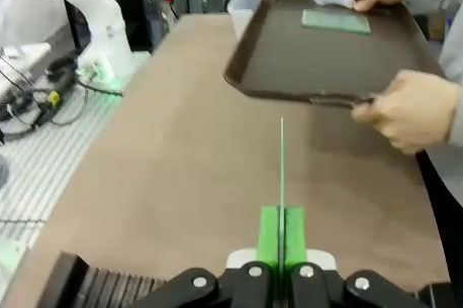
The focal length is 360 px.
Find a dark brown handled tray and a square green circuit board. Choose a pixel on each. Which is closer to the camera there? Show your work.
Dark brown handled tray: pixel (316, 73), depth ≈ 48.3 cm
Square green circuit board: pixel (336, 21), depth ≈ 61.7 cm
Comparison: 48.3 < 61.7
Answer: dark brown handled tray
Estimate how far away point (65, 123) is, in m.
0.91
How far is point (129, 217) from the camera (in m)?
0.50
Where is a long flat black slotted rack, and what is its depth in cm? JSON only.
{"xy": [105, 294], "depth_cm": 37.9}
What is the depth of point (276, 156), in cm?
60.4
